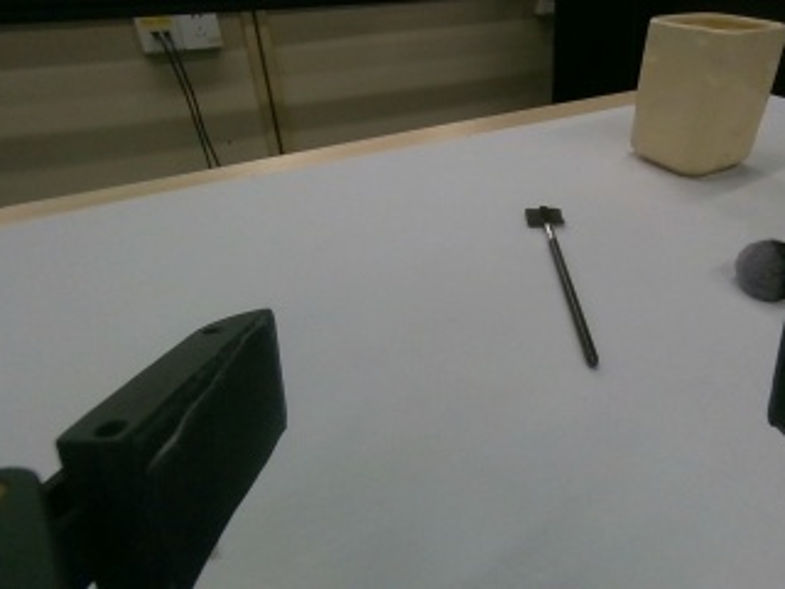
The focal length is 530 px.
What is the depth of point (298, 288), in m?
0.300
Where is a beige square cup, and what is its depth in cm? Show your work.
Position in the image: (712, 52)
Endpoints: (640, 80), (763, 105)
Size in pixels = sqrt((763 - 640)**2 + (105 - 80)**2) = 126 px
Physical size ~ 9.5 cm
Distance = focal length * physical size / size in pixels = 530 * 9.5 / 126 = 40.0 cm
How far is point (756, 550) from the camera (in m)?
0.178
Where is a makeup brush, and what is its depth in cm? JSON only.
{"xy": [781, 271], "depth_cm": 28.2}
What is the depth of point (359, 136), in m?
1.626
